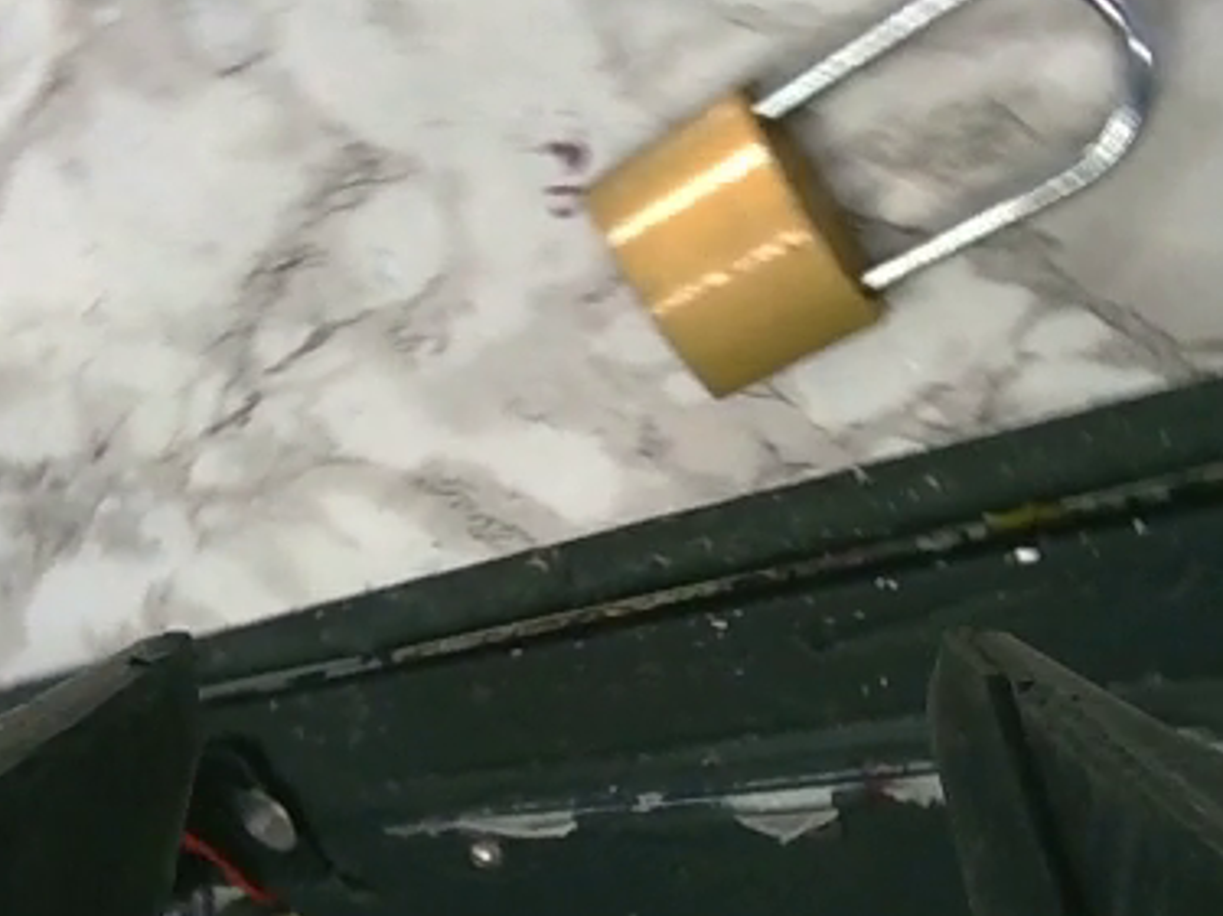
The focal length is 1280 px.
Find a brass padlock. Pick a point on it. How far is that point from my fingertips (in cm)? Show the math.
Where the fingertips would meet: pixel (576, 672), depth ≈ 14.9 cm
Brass padlock: pixel (728, 236), depth ≈ 26.1 cm
Forward = object depth - fingertip depth = 26.1 - 14.9 = 11.2 cm
Right of the fingertips ≈ 2.7 cm
Down from the fingertips ≈ -7.4 cm
Total distance = sqrt(forward^2 + right^2 + down^2) = sqrt(11.2^2 + 2.7^2 + (-7.4)^2) = 13.7 cm
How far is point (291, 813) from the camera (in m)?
0.493
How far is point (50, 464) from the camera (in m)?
0.442
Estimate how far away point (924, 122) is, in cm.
24.9
